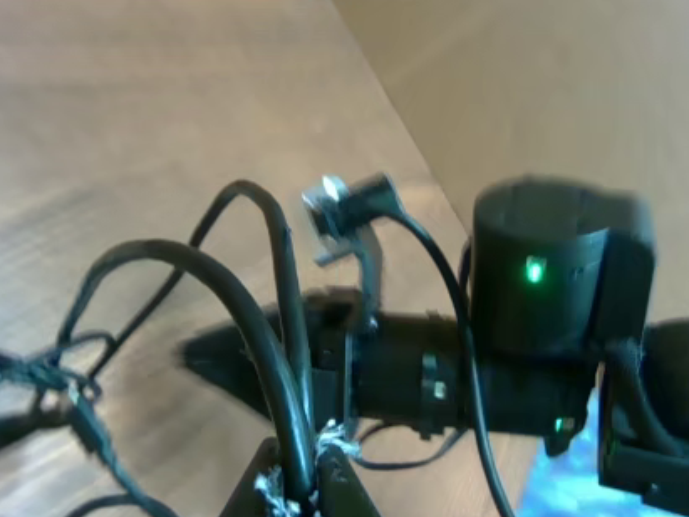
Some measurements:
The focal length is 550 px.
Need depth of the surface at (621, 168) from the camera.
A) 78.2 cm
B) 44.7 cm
A
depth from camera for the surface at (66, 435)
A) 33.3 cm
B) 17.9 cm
A
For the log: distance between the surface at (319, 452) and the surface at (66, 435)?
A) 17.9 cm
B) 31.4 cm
B
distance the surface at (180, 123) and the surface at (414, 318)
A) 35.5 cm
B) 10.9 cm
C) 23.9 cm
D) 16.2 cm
A
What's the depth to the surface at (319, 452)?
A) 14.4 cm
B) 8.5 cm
B
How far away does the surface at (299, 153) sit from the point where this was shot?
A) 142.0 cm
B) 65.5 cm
B
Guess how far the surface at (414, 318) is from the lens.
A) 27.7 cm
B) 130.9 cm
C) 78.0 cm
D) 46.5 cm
A
